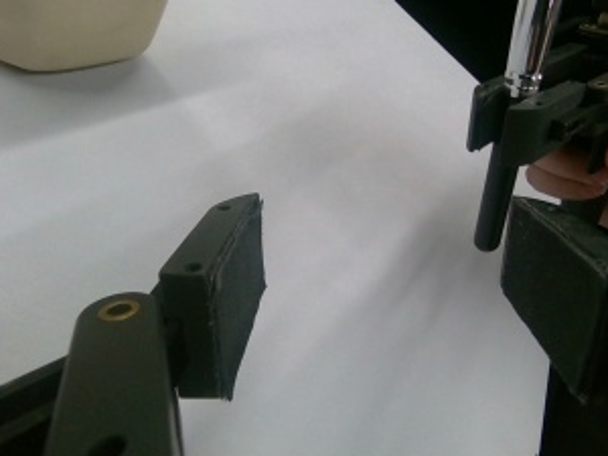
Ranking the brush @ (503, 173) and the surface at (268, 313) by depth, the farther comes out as the surface at (268, 313).
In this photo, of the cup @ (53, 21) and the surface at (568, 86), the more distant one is the cup @ (53, 21).
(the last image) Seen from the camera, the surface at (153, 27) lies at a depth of 228 millimeters.
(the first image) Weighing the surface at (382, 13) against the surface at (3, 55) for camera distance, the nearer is the surface at (3, 55).
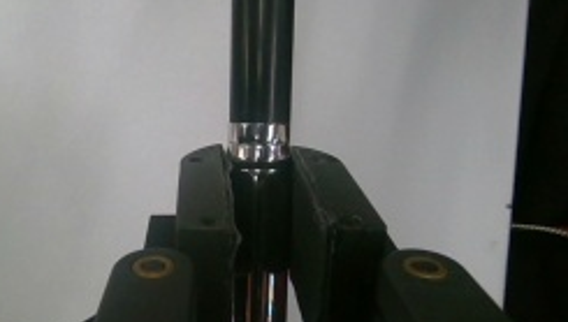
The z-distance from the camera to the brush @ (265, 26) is 81 millimeters.
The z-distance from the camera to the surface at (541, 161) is 252 millimeters.
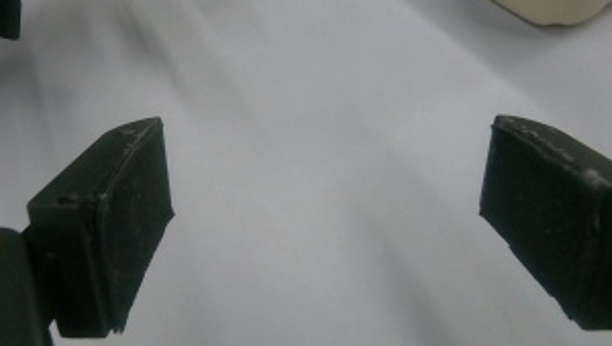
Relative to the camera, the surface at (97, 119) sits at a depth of 258 millimeters.
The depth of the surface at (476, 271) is 165 millimeters.
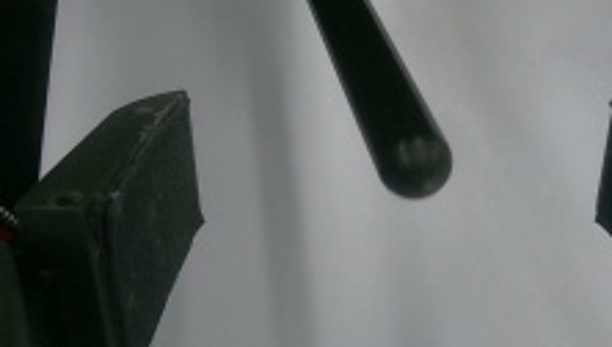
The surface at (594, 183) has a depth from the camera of 192 millimeters.
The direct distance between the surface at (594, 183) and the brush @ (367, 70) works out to 127 millimeters.
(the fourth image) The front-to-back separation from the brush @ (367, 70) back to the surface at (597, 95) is 107 millimeters.
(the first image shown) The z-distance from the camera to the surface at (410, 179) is 324 millimeters.
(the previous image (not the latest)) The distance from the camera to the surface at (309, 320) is 171 millimeters.
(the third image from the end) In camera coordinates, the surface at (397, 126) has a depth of 235 millimeters.
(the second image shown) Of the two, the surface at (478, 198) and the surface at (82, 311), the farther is the surface at (478, 198).
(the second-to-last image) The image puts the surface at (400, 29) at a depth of 235 millimeters.
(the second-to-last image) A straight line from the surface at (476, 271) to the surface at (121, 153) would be 134 millimeters long.
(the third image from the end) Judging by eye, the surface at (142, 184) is 193 millimeters from the camera.
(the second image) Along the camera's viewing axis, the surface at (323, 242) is 74 millimeters out.
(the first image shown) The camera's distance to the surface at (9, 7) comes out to 175 millimeters.
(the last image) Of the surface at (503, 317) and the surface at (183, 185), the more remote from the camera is the surface at (503, 317).
